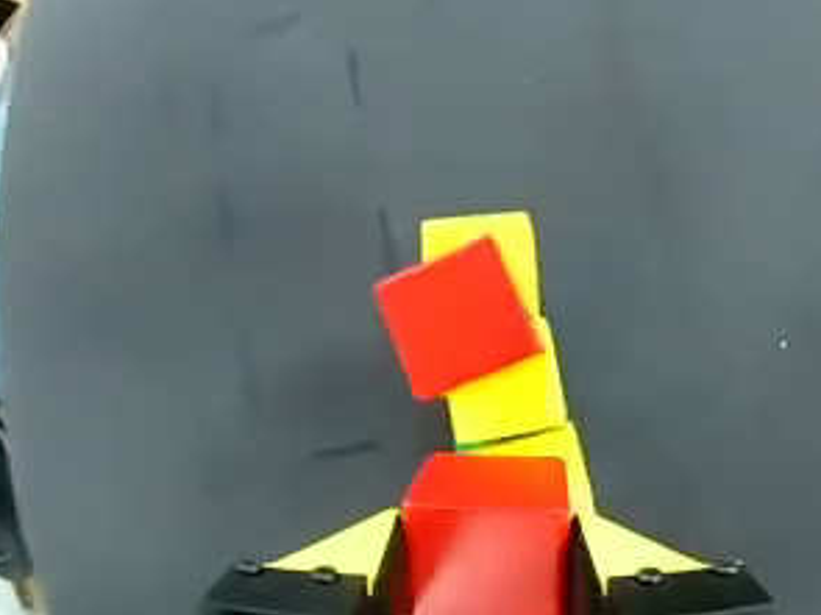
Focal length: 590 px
How far back from the lens is the red cube at (452, 310)? Tell me briefly.

Seen from the camera, the red cube at (452, 310) lies at a depth of 133 millimetres.

Does the red cube at (452, 310) measure less than 57 millimetres from side to side? True or false?

true

